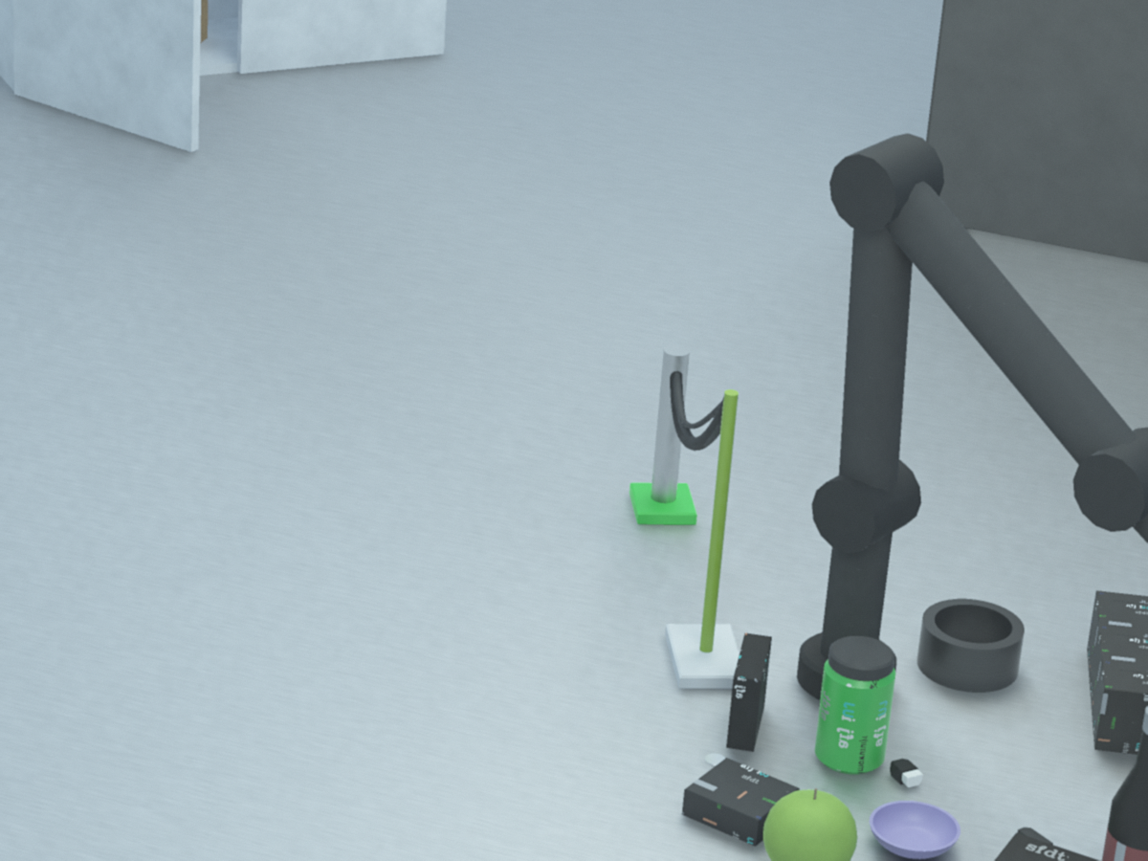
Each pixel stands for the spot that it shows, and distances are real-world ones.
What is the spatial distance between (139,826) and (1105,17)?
70.39 inches

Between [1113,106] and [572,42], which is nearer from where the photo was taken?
[1113,106]

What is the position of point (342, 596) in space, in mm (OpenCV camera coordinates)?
(-229, 164, 3212)

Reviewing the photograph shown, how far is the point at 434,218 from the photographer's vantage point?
13.437ft

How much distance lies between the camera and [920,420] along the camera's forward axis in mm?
3663

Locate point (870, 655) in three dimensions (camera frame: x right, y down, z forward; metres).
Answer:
(0.269, 0.204, 2.946)

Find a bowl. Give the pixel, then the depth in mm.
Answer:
(914,828), 2896 mm

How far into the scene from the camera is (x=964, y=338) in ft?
12.714

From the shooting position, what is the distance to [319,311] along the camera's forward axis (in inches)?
150.33

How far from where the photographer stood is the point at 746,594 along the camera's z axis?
327.2 cm

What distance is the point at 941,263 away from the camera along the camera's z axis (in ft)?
9.400

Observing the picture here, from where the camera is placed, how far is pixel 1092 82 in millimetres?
4046

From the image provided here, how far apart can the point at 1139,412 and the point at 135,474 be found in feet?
3.782

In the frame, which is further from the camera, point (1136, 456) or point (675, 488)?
point (675, 488)

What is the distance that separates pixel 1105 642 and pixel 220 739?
843mm

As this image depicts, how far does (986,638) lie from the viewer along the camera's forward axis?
125.76 inches

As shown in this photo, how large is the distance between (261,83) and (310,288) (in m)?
0.694
